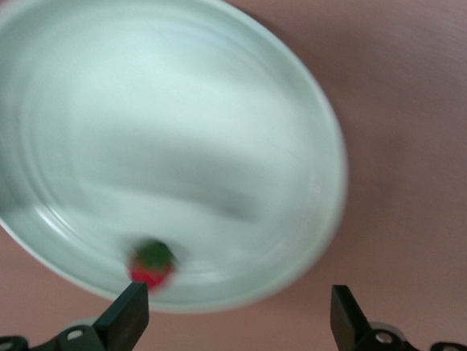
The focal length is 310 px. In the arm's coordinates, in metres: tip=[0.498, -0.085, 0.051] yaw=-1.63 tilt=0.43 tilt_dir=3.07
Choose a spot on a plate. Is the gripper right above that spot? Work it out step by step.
Plate: at (242, 108)
Going straight down, the gripper lands at: (244, 234)
Gap right in the image ≈ 0.003 m
Gap up in the image ≈ 0.088 m
Image right, in the arm's axes = (cos(yaw), sin(yaw)) = (cos(-1.63), sin(-1.63)) = (-0.059, -0.998)
Image up, in the arm's axes = (-sin(yaw), cos(yaw)) = (0.998, -0.059)
Move = gap right · image right + gap up · image up = 0.003 · (-0.059, -0.998) + 0.088 · (0.998, -0.059) = (0.088, -0.008) m
Goal = tip + move = (0.498, -0.085) + (0.088, -0.008) = (0.586, -0.093) m
Distance to move = √(0.088² + (-0.008)²) = 0.088 m
Lined up (within 0.02 m)? 0.088 ≥ 0.02, so no
